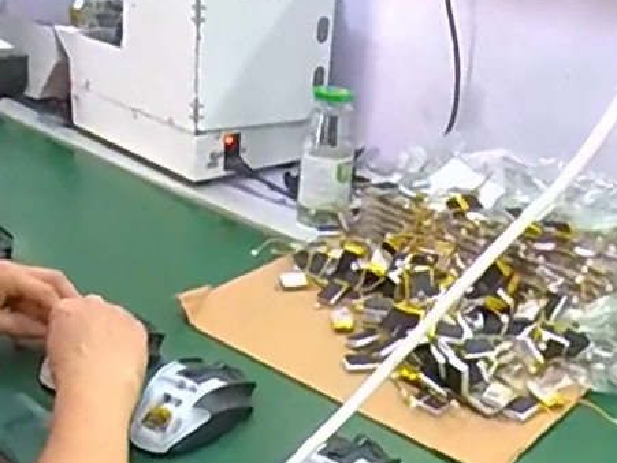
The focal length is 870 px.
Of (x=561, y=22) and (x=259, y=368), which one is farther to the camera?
(x=561, y=22)

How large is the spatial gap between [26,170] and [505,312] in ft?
2.563

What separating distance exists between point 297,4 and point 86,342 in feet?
2.061

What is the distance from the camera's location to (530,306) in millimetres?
801

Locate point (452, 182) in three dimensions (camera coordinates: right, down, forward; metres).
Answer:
(0.164, -0.055, 0.998)

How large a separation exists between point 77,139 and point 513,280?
687 millimetres

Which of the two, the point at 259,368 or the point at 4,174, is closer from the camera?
the point at 259,368

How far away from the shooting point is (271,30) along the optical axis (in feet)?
3.627

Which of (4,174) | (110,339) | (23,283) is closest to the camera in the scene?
(110,339)

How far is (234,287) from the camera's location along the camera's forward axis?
0.894 meters

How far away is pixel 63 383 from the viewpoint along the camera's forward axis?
0.595 metres

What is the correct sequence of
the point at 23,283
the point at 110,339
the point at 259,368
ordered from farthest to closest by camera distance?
the point at 259,368
the point at 23,283
the point at 110,339

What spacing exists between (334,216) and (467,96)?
9.87 inches

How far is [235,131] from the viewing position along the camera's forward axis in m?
1.131

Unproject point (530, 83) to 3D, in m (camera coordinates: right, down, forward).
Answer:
(0.278, -0.185, 1.113)

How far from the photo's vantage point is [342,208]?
1.037 metres

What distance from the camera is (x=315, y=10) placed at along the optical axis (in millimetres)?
1125

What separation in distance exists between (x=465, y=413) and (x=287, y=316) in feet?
0.709

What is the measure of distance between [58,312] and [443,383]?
31.8cm

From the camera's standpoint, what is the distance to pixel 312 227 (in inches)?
40.79

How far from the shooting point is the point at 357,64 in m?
1.181

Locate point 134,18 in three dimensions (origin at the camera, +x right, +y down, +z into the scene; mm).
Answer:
(-224, -274, 1136)

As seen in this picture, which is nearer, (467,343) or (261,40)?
(467,343)
